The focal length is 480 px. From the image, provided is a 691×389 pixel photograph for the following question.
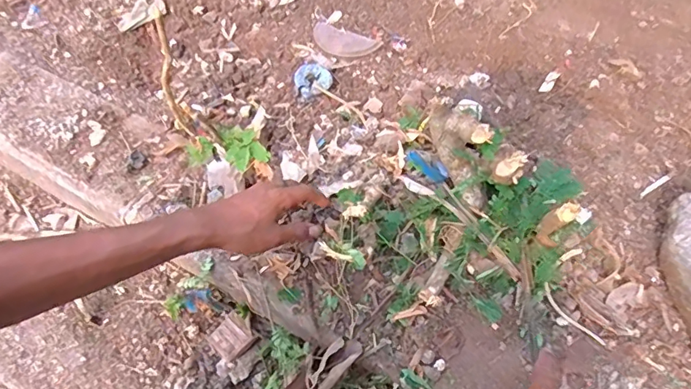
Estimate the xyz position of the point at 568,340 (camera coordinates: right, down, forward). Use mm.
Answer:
(252, 165, 545)

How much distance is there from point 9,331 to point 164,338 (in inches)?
9.02

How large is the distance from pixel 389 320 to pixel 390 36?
0.488m

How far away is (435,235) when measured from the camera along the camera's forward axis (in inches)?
22.58

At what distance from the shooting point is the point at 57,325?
685mm

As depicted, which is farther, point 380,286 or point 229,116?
point 229,116

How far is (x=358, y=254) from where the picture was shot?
0.492 meters

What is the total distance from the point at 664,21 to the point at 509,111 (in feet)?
1.162

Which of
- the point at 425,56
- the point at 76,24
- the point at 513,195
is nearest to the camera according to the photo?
the point at 513,195

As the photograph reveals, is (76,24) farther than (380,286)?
Yes

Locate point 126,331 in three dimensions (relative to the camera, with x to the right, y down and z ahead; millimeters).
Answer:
(-308, 191, 678)

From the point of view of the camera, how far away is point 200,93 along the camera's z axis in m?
0.756

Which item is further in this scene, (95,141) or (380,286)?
(95,141)

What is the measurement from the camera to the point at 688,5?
846 millimetres

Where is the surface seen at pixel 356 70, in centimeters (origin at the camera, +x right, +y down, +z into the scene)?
(1.8, -19.9, 77.5)

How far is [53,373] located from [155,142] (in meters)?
0.344

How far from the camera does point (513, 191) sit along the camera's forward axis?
54.9 cm

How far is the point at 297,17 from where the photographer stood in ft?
2.780

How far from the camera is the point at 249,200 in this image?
483 millimetres

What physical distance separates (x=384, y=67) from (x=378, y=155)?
0.697ft

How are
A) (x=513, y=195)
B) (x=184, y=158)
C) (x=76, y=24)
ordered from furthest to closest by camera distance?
1. (x=76, y=24)
2. (x=184, y=158)
3. (x=513, y=195)

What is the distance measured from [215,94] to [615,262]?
0.602 metres

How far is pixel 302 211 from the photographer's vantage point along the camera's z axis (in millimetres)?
613
